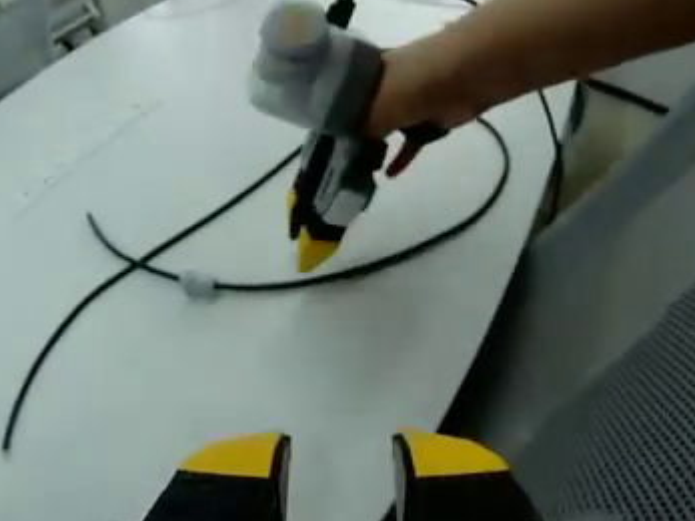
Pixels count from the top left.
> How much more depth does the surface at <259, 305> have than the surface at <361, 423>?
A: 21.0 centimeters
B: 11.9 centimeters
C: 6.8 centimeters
C: 6.8 centimeters
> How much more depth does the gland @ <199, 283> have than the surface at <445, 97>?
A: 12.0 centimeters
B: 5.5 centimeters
A: 12.0 centimeters
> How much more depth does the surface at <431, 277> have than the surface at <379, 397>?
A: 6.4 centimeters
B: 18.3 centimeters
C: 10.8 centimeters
A: 6.4 centimeters
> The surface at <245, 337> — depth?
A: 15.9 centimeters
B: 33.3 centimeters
B: 33.3 centimeters
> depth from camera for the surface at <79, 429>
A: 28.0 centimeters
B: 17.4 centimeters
A: 28.0 centimeters
